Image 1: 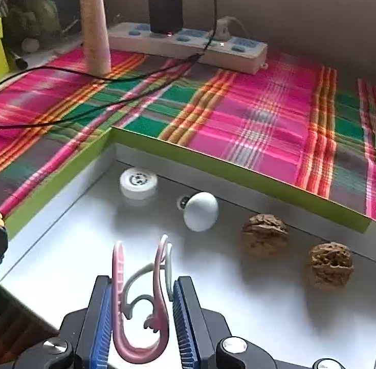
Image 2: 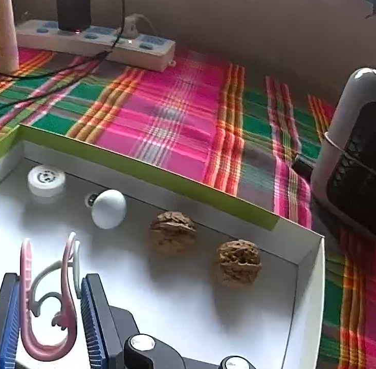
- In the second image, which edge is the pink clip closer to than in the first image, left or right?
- left
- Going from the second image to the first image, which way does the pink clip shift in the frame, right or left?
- right
